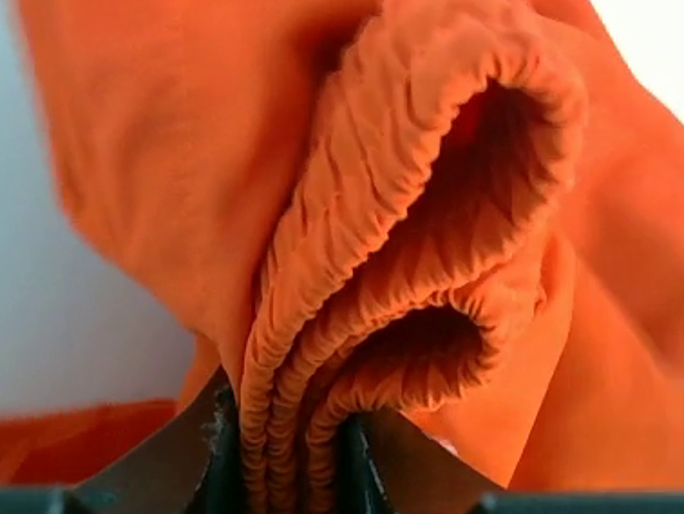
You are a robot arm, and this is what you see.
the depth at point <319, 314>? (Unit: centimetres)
10.0 cm
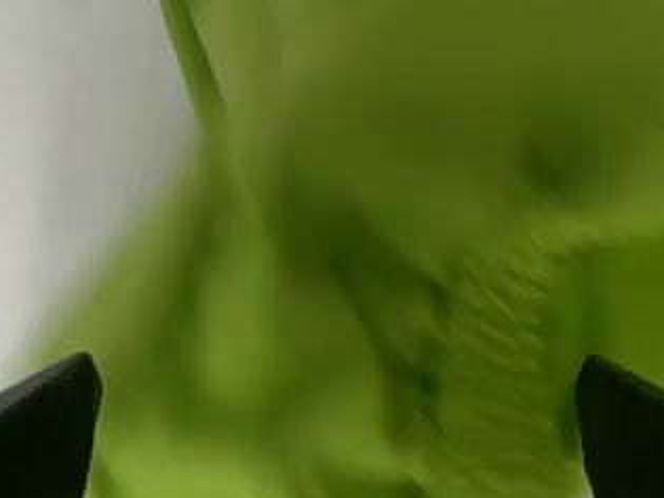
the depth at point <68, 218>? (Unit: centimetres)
33.3 cm
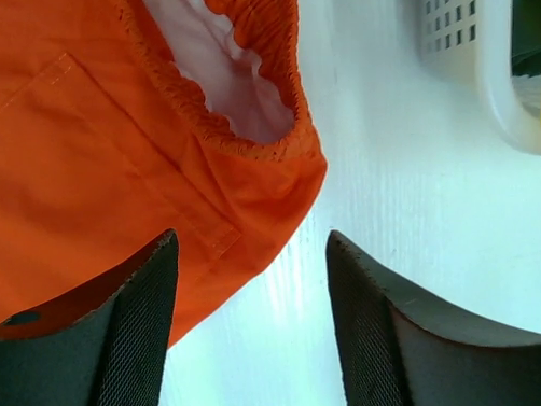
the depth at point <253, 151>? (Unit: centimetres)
21.7 cm
